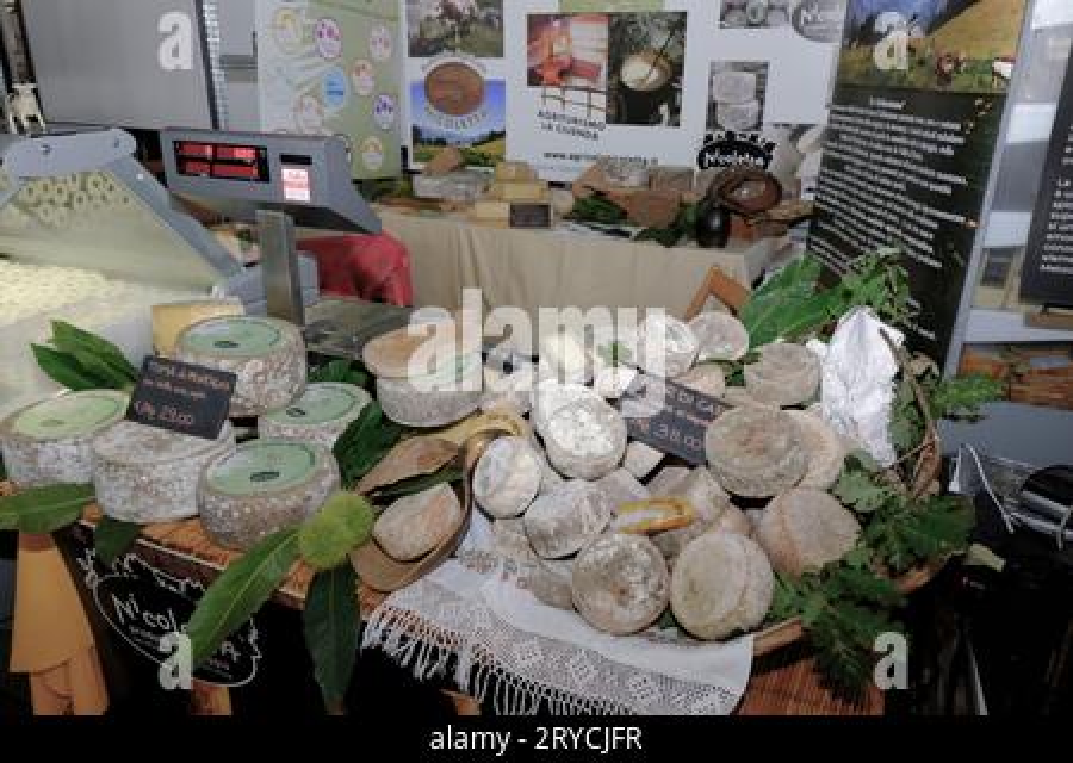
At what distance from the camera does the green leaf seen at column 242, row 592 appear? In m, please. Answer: approx. 1.211 m
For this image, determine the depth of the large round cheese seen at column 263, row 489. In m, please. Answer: approx. 1.270 m
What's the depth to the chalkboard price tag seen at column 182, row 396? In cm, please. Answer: approx. 136.2 cm
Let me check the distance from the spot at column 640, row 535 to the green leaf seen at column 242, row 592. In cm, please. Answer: approx. 50.6 cm
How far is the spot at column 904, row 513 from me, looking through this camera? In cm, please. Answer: approx. 119.1 cm
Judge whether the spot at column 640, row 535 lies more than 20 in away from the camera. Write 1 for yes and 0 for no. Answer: 1
